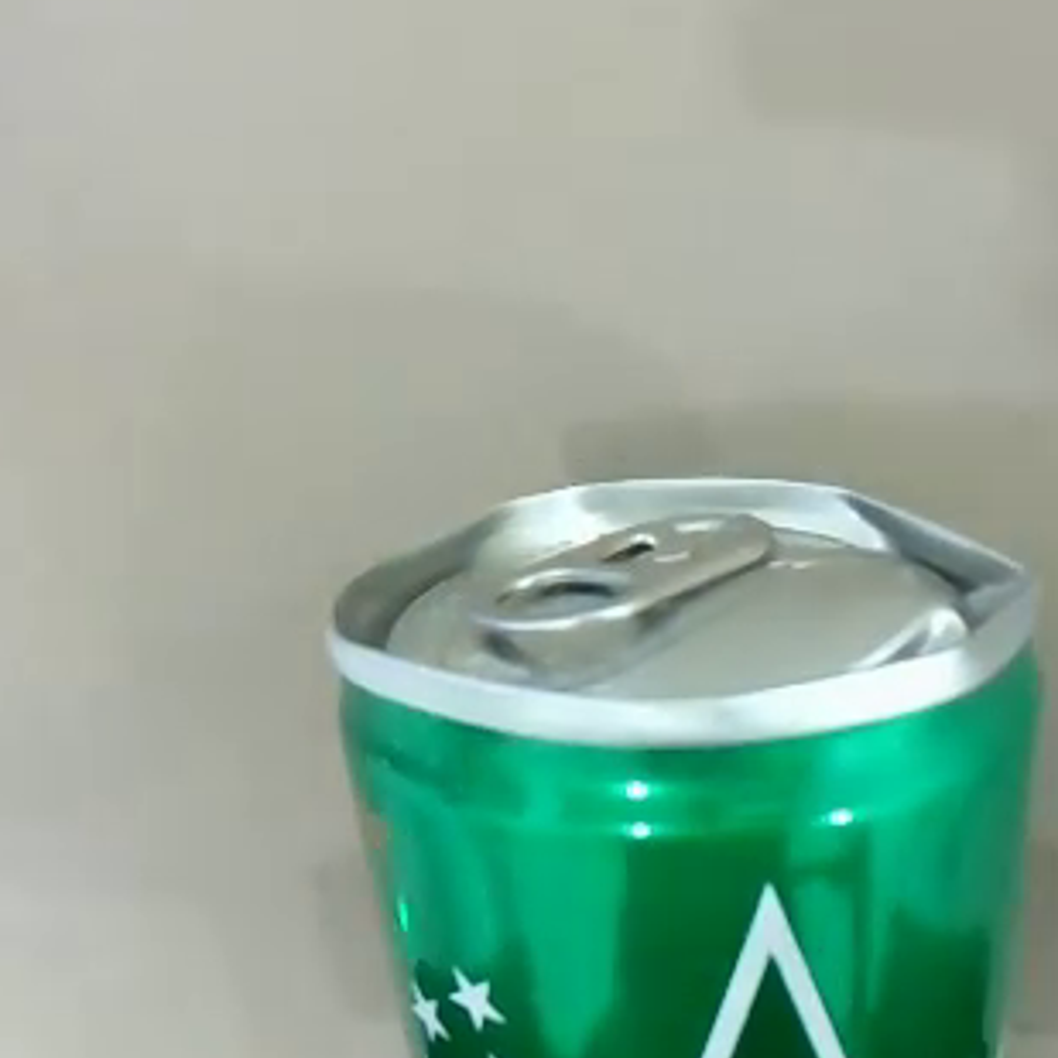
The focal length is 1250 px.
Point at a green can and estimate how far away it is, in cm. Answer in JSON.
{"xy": [696, 1022], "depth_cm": 7.8}
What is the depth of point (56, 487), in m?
0.159
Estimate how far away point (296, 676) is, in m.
0.157
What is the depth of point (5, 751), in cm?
18.4
